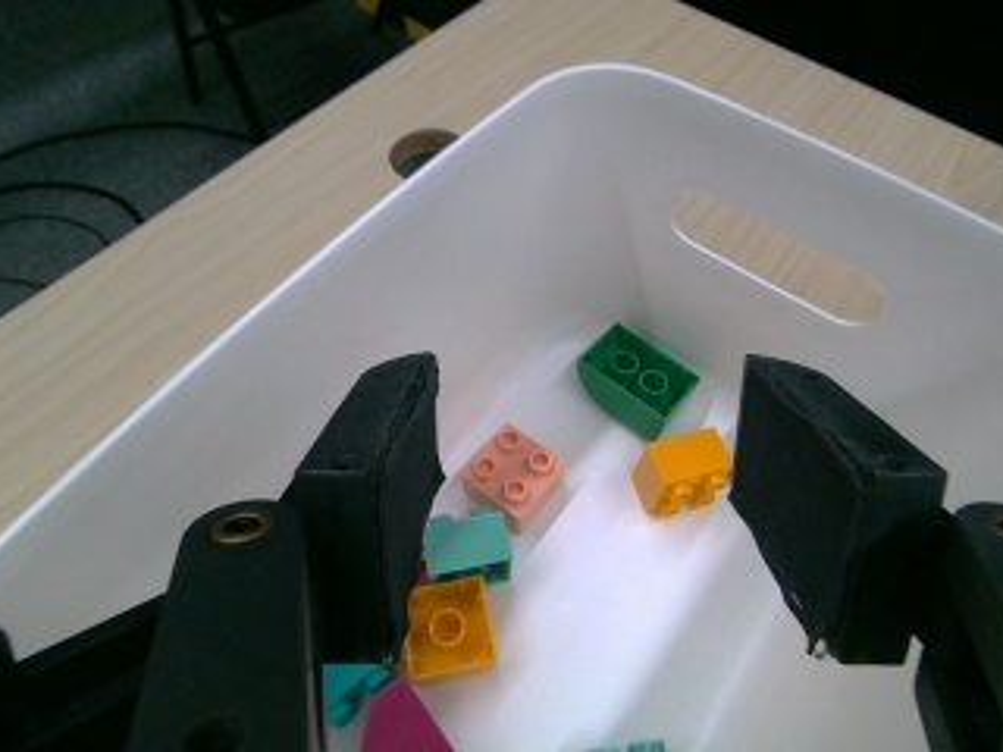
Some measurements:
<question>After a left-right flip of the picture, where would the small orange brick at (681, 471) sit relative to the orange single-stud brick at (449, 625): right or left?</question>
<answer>left</answer>
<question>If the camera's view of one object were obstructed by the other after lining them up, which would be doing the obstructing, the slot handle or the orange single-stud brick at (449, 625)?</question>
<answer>the orange single-stud brick</answer>
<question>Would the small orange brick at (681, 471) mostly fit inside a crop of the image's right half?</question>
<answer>yes</answer>
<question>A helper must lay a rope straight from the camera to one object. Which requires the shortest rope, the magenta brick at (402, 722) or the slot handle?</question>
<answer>the magenta brick</answer>
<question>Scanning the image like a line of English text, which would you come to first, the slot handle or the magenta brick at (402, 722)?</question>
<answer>the magenta brick</answer>
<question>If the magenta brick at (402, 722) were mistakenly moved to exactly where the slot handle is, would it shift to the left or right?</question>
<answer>right</answer>
